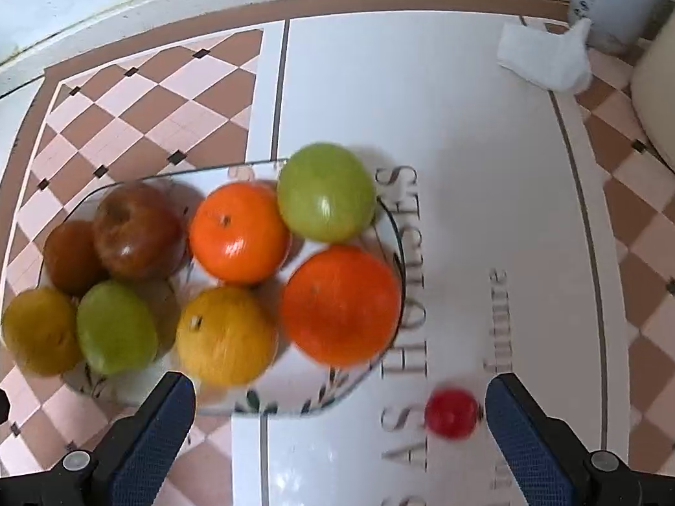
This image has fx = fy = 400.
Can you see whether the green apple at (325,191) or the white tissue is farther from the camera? white tissue
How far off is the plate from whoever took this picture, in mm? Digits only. 227
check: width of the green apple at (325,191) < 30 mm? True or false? false
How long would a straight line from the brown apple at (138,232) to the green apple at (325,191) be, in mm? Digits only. 116
